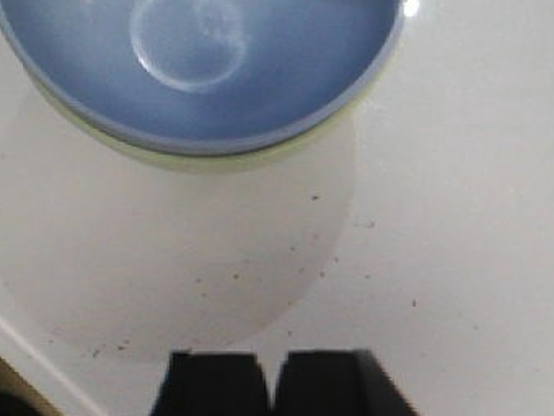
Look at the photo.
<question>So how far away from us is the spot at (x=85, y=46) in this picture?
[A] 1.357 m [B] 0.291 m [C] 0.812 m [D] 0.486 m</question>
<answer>[B]</answer>
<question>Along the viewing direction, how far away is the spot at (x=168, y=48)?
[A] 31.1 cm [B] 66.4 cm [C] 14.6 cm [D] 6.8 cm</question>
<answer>[A]</answer>
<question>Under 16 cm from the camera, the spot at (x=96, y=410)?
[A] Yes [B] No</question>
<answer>[B]</answer>
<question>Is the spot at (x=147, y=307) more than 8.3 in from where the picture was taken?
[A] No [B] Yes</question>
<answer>[B]</answer>
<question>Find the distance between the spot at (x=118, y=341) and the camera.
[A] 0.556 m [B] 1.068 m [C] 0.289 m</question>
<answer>[C]</answer>
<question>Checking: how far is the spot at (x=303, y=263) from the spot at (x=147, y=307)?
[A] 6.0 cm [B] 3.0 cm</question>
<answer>[A]</answer>
